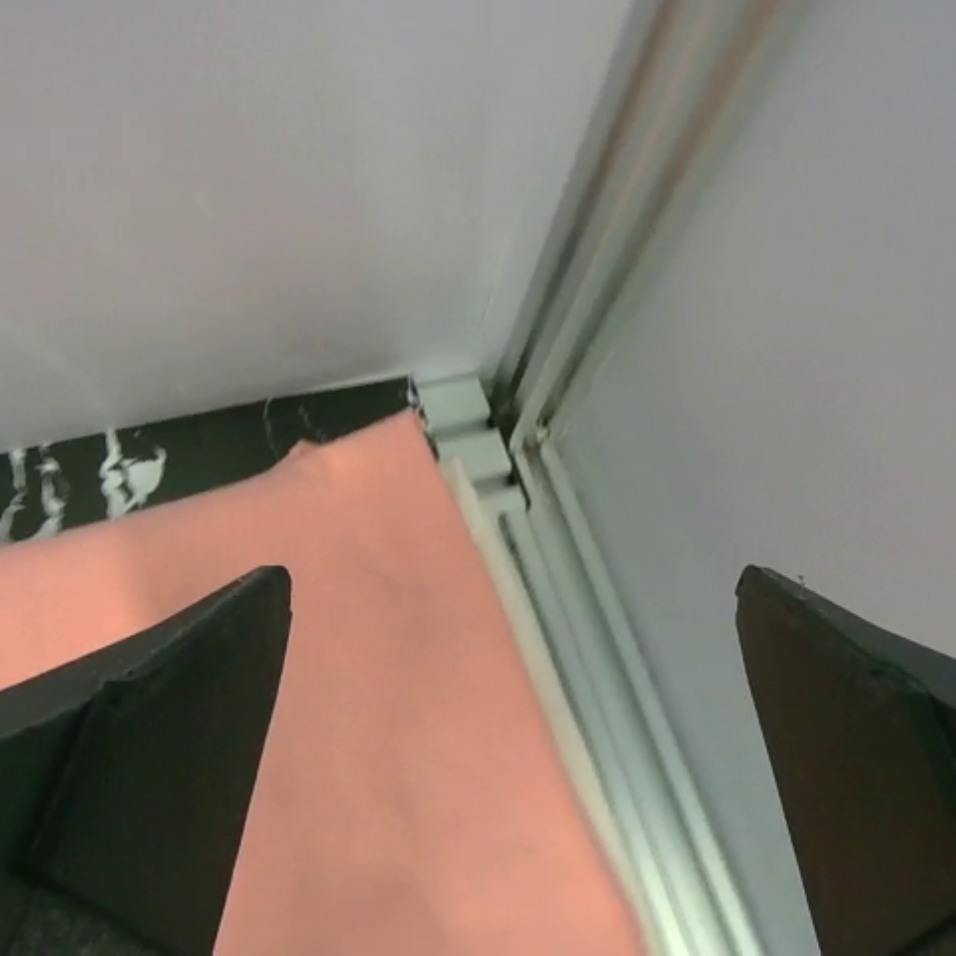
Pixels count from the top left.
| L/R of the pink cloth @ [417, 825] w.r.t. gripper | left |
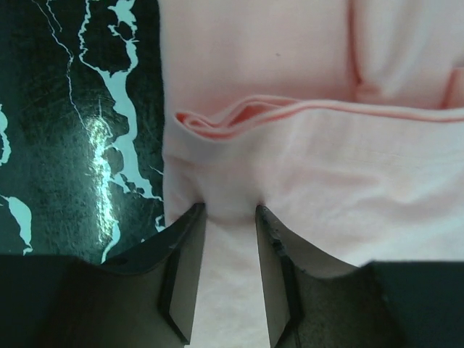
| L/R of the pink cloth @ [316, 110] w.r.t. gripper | right |
